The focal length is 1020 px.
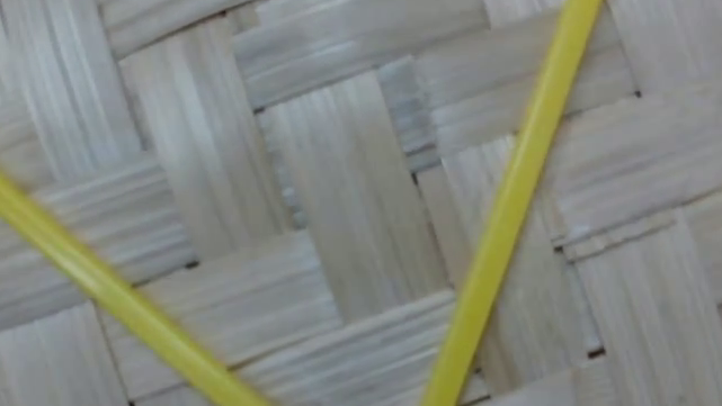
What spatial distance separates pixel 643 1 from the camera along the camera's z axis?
0.408ft

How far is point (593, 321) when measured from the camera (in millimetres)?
120

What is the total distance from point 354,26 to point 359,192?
0.019 meters

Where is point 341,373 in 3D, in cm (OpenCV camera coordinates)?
(-0.2, 2.0, 11.8)

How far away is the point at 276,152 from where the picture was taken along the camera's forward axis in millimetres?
118

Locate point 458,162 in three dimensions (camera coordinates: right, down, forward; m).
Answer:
(0.011, -0.005, 0.119)

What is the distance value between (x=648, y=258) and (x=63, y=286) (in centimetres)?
6.9

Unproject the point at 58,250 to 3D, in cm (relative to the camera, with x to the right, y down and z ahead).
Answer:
(-3.5, 0.6, 11.9)

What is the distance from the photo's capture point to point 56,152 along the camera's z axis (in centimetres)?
12.0

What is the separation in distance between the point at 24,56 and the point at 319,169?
0.037 metres

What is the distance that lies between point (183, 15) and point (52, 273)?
0.034 metres

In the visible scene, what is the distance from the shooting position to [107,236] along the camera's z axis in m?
0.120

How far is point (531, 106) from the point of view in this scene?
0.394 feet

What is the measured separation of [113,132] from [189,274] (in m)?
0.019

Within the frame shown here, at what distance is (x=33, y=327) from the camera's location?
0.391ft

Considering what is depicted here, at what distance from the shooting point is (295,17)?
119 millimetres

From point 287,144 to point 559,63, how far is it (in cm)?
3.3

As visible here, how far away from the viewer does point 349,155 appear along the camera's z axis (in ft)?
0.387
